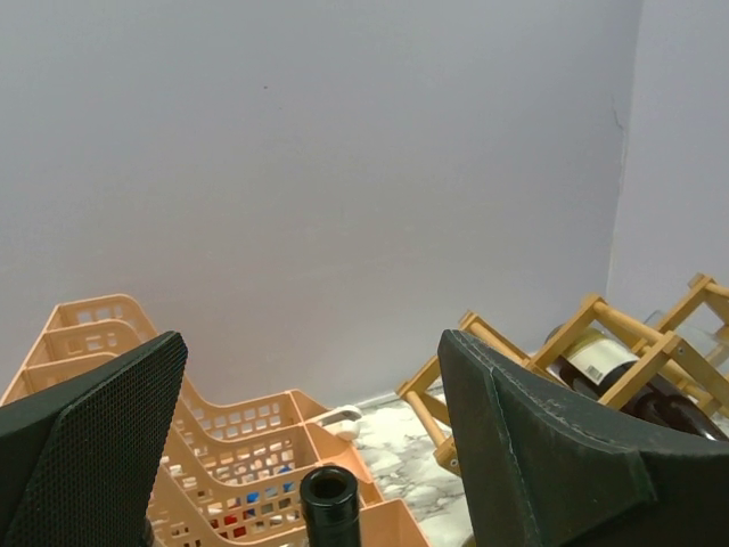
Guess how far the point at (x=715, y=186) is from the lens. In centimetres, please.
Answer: 76.7 centimetres
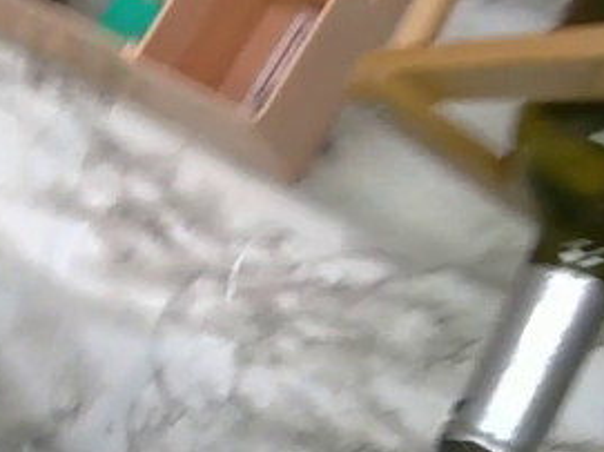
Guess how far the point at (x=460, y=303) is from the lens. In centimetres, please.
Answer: 45.1 centimetres
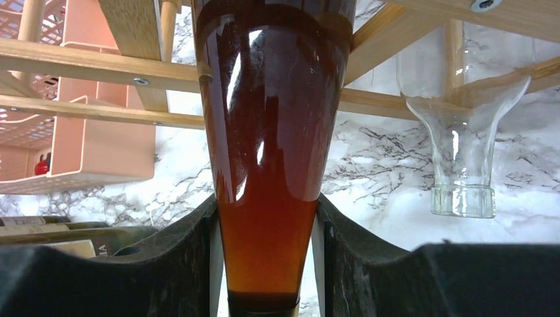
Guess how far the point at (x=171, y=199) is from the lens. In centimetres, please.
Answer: 34.9 centimetres
